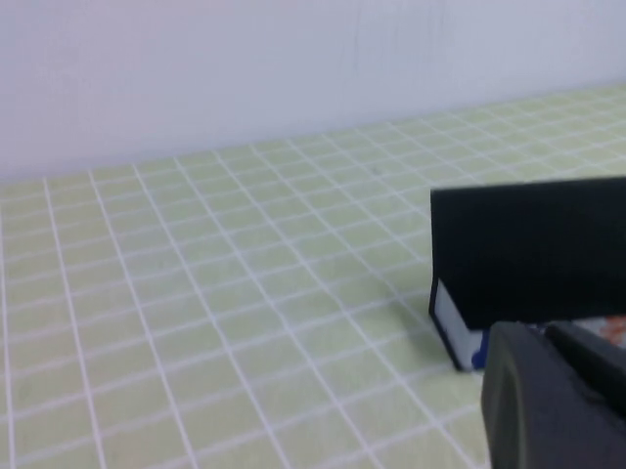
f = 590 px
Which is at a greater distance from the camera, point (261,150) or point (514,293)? My answer is point (261,150).
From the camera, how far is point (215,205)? Depth: 60.7cm.
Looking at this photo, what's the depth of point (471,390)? 39.0cm from the camera.
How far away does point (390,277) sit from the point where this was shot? That's 49.7cm.
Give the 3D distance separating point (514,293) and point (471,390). About 8.4cm.
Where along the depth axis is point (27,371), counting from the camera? Its depth is about 40.7cm.
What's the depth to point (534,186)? Around 42.0cm.
